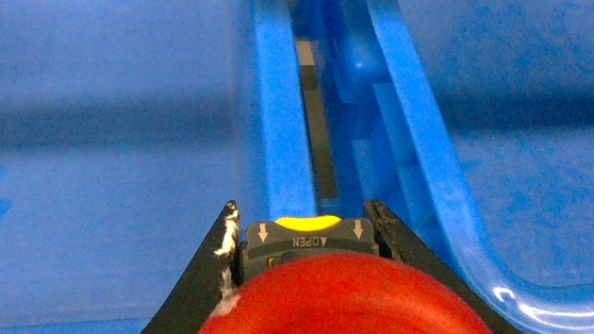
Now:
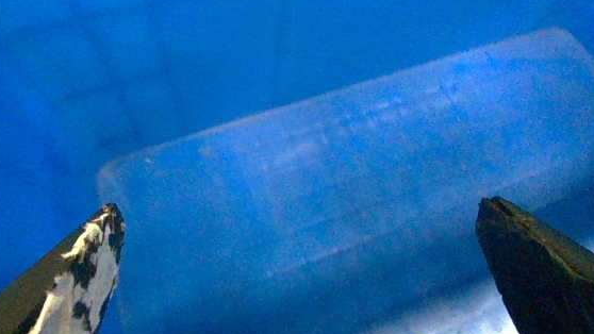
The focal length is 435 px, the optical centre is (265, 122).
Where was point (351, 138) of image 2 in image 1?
[486, 21]
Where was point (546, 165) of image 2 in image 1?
out of view
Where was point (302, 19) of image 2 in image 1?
out of view
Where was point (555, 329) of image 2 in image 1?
on the gripper
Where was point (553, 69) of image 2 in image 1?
out of view
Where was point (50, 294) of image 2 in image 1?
on the gripper
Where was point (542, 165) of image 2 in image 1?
out of view
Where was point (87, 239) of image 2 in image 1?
on the gripper
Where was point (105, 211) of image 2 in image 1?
on the gripper
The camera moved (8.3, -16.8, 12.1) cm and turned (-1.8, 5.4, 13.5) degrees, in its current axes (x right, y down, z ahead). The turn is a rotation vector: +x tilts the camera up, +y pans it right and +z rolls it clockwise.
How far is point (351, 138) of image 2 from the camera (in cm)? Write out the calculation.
In image 1: (486, 21)
Lens distortion: small
With the camera's turn undone = (486, 21) rotated by (1.8, -5.4, -13.5) degrees = (409, -32)
Shift in y = -32 - 138 = -170 px
Pixels from centre = -32 - 122 = -154 px
Depth = (focal length · move down - pixels from centre · move ahead) / shift = (435 · (-16.8) - (-154) · 12.1) / (-170) = (-7308 - (-1863.4)) / (-170) = -5444.6 / (-170) = 32.0 cm
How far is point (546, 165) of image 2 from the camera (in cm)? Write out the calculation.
In image 1: out of view, so can't triangulate
Depth ≈ 31.8 cm
